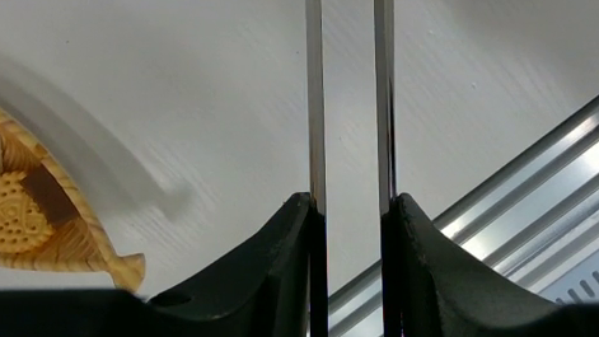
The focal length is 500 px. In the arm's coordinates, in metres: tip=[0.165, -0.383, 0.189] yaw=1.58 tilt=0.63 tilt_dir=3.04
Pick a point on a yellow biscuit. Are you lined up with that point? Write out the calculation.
Yellow biscuit: at (9, 223)
Spot straight below the gripper: (332, 106)
Offset right in the picture ≈ -0.194 m
Offset up in the picture ≈ -0.061 m
Picture right, in the arm's axes = (cos(yaw), sin(yaw)) = (cos(1.58), sin(1.58)) = (-0.009, 1.000)
Picture up, in the arm's axes = (-sin(yaw), cos(yaw)) = (-1.000, -0.009)
Move = offset right × picture right + offset up × picture up = -0.194 × (-0.009, 1.000) + (-0.061) × (-1.000, -0.009) = (0.063, -0.193) m
Target = tip + move = (0.165, -0.383) + (0.063, -0.193) = (0.228, -0.576) m
Length of the move = √(0.063² + (-0.193)²) = 0.203 m
Lined up (within 0.02 m)? 0.203 ≥ 0.02, so no
